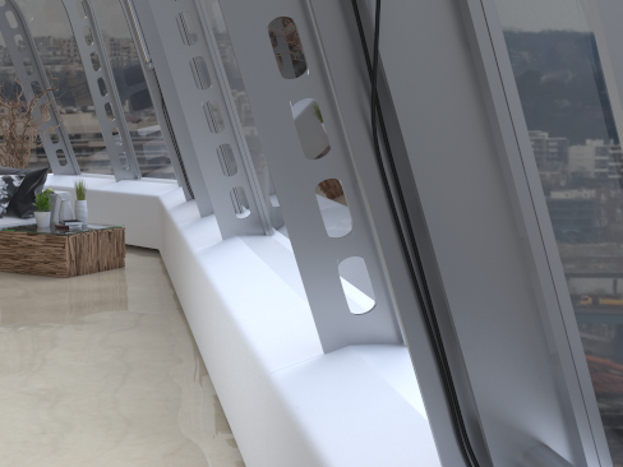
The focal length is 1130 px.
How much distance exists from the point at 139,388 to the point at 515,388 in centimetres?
413

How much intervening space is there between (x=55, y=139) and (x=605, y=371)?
12.5 metres

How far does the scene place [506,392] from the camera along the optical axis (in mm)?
2585

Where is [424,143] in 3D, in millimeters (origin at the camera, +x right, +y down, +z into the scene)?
(238, -191, 2485)

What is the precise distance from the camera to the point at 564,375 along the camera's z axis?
2.55 meters

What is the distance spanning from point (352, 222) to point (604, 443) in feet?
5.81

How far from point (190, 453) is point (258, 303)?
2.56 ft

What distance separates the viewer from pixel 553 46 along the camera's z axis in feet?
6.98

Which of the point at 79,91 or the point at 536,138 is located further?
the point at 79,91

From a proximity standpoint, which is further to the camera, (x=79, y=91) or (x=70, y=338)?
(x=79, y=91)

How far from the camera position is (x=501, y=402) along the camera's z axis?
259 cm

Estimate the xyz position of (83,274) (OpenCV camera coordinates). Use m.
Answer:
(-2.18, 0.39, 10.70)

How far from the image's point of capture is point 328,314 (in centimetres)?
416

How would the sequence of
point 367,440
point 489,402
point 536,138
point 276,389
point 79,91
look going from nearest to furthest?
point 536,138 → point 489,402 → point 367,440 → point 276,389 → point 79,91

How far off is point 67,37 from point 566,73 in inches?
463

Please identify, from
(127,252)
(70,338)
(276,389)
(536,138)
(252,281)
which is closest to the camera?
(536,138)

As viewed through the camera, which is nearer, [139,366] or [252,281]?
[252,281]

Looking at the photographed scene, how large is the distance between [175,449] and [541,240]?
10.4 ft

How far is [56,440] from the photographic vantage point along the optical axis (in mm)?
5396

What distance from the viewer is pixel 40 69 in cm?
1392

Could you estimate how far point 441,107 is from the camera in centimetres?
248

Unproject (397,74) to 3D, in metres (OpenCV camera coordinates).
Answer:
(0.18, -0.33, 2.46)

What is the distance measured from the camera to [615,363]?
7.56ft
